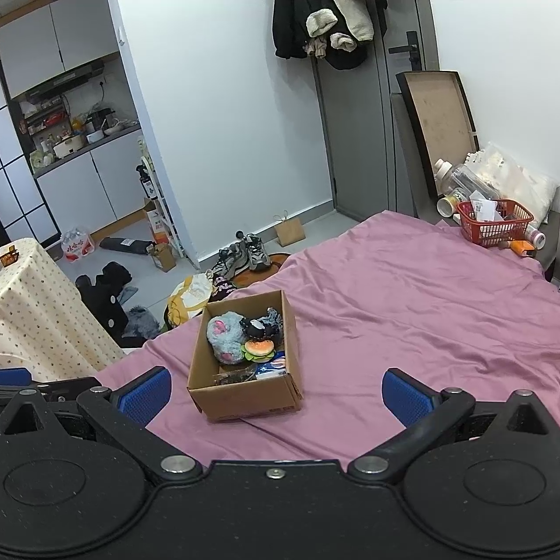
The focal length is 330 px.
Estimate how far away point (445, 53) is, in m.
0.85
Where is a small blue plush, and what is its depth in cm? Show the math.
Position in the image: (225, 335)
Opposite edges: (208, 340), (245, 336)
Span in pixels = √((245 - 208)² + (340 - 336)²) = 37 px
Real span ≈ 6.4 cm
Distance = focal length × real span / span in pixels = 330 × 6.4 / 37 = 57.1 cm
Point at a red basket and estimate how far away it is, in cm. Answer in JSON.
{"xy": [485, 233], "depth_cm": 69.5}
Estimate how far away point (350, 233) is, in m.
0.85
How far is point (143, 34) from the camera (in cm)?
98.5
